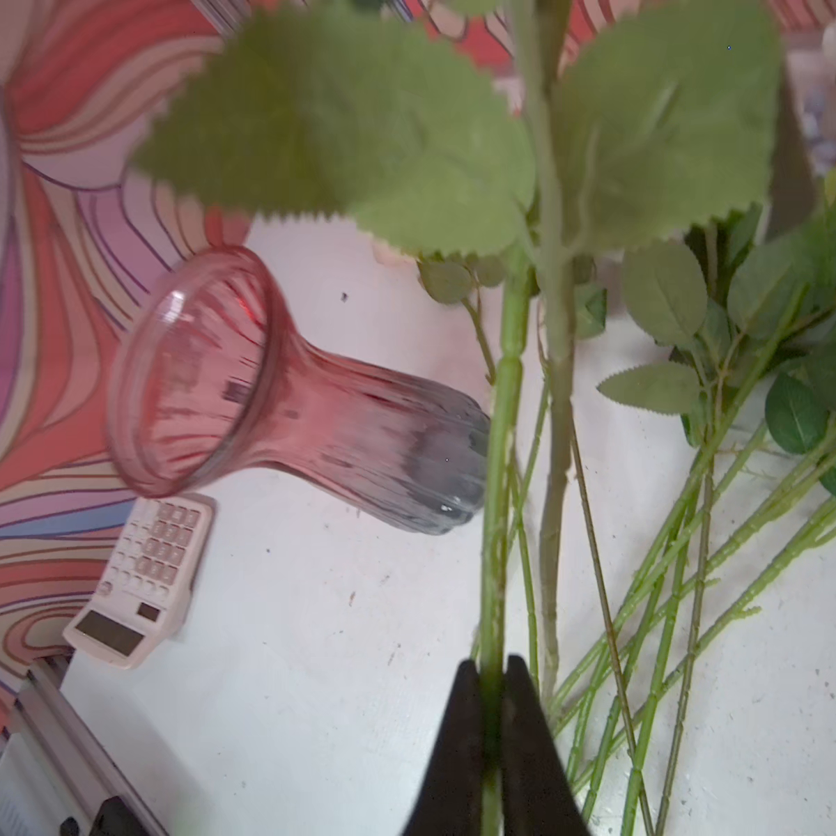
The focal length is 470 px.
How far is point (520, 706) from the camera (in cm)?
7.7
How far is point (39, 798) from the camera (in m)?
0.469
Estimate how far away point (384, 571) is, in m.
0.372
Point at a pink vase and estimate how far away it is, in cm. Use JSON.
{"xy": [184, 416], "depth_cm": 21.4}
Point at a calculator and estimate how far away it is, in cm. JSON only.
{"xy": [133, 614], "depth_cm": 44.4}
